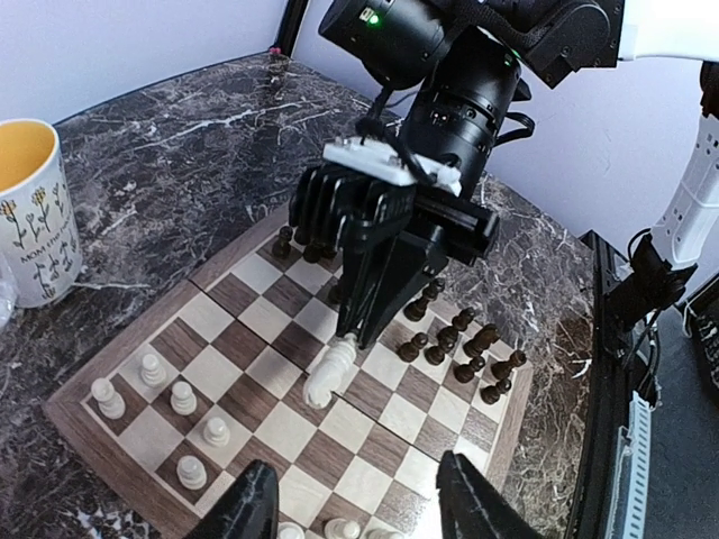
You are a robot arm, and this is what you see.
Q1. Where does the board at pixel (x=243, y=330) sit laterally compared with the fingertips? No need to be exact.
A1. Left by 8 cm

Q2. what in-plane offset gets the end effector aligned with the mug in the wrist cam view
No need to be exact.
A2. Left by 20 cm / up by 3 cm

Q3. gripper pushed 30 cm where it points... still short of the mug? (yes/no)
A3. No

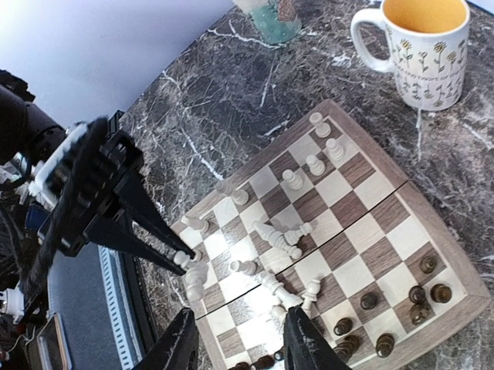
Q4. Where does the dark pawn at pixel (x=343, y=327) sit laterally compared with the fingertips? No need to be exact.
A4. Right by 9 cm

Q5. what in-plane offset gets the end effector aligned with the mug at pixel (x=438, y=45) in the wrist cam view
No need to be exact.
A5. Right by 17 cm / up by 13 cm

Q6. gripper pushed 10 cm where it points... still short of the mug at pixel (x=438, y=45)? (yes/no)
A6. Yes

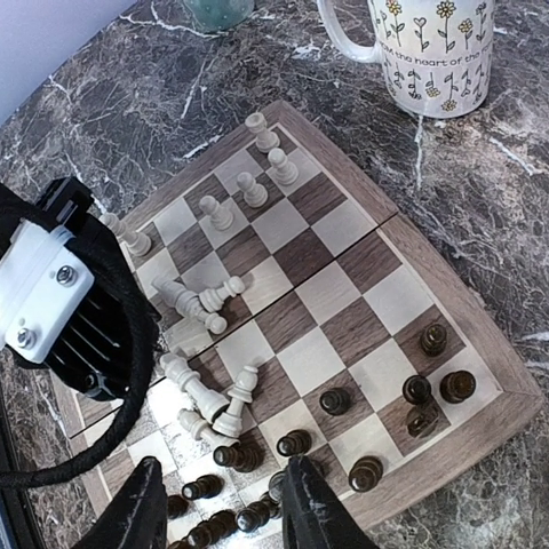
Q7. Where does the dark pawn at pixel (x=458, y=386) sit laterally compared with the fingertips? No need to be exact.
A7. Right by 11 cm

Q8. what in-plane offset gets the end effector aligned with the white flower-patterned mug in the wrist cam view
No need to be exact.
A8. Right by 13 cm / up by 13 cm

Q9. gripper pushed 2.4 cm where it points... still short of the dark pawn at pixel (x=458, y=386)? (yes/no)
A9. Yes

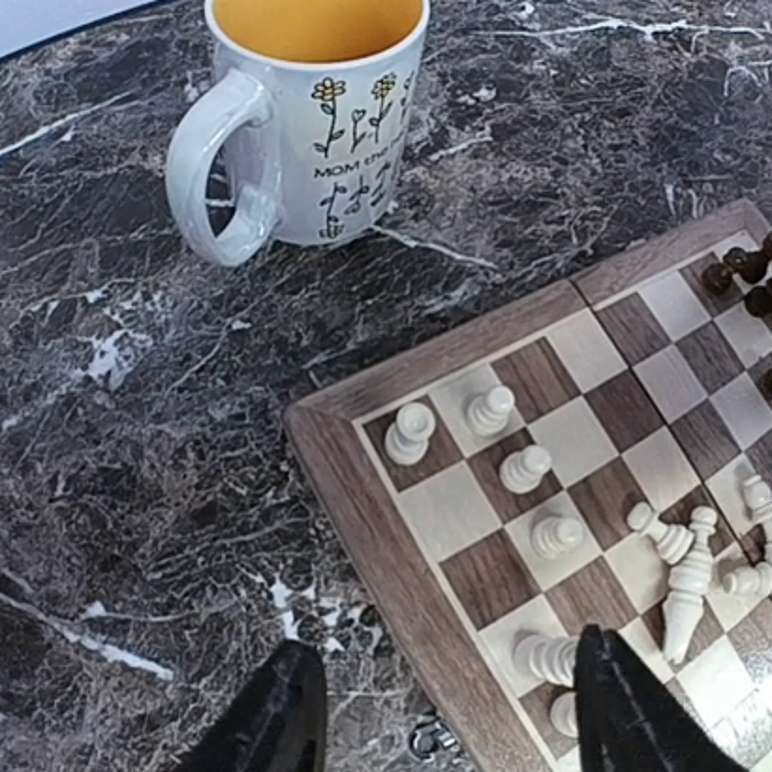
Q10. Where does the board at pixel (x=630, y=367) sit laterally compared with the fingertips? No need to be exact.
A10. Right by 8 cm

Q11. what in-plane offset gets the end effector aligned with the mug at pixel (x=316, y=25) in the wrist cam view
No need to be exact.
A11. Left by 6 cm / up by 10 cm

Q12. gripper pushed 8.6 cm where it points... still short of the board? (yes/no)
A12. Yes

